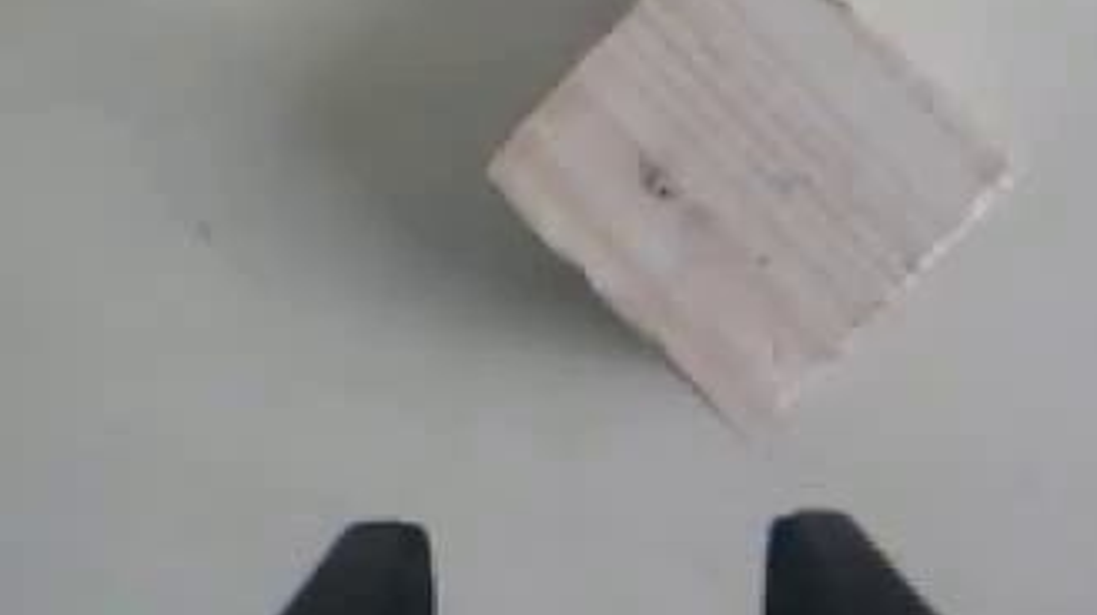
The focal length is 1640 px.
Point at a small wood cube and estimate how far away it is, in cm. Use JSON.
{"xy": [744, 165], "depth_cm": 21.1}
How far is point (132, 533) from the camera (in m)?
0.289
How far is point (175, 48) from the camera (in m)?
0.283
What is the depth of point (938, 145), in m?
0.204
